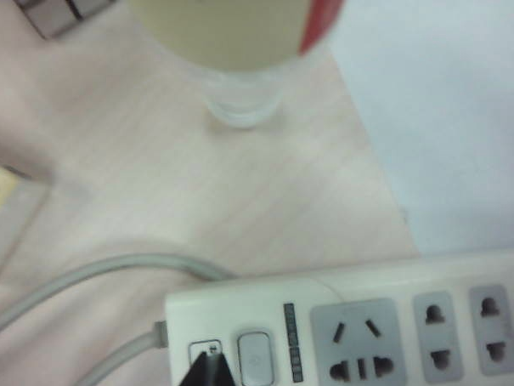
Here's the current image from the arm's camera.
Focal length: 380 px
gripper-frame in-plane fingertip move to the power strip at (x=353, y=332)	right: 5 cm, down: 4 cm
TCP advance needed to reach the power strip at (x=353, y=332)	4 cm
